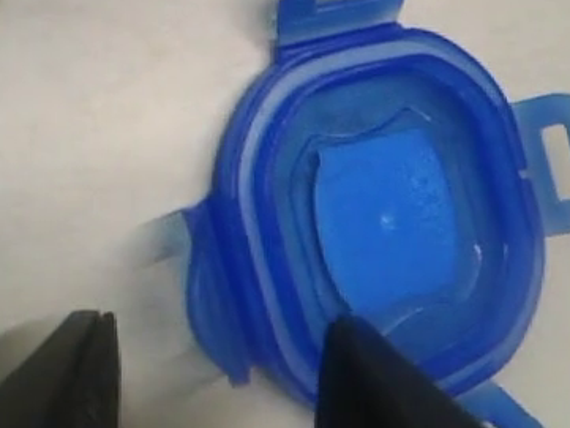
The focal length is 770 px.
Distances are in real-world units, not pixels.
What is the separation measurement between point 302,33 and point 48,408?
0.330 feet

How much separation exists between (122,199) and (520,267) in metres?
0.096

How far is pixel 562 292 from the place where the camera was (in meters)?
0.201

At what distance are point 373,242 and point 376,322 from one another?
1.7 cm

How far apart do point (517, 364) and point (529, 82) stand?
6.9 centimetres

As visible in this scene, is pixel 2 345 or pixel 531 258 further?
pixel 531 258

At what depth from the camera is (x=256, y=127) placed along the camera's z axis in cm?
15.2

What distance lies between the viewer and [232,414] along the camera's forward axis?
15.1 cm

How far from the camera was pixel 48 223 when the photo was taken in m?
0.134

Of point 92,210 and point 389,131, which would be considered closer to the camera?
point 92,210

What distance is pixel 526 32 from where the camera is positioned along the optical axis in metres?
0.200

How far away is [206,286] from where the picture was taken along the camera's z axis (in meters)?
0.145

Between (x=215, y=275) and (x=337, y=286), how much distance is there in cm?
2.9

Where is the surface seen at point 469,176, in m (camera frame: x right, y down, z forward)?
(0.042, -0.009, 0.182)

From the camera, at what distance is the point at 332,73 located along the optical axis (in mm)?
161

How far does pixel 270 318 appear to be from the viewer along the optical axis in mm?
148

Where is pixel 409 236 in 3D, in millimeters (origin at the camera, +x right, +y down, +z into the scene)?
(27, 5, 173)

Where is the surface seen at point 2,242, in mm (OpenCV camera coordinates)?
(-48, 5, 130)

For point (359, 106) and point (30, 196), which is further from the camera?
point (359, 106)

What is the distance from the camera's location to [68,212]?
5.35 inches

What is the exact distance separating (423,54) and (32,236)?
0.093 meters
